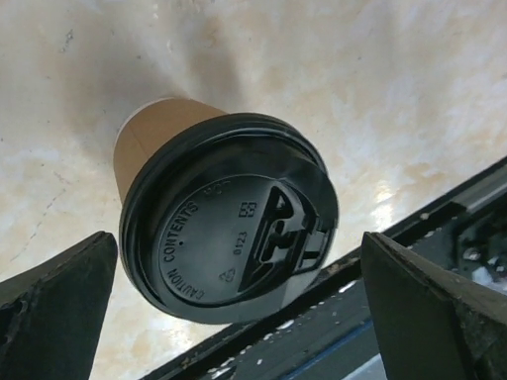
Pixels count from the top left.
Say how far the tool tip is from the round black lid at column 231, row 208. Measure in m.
0.012 metres.
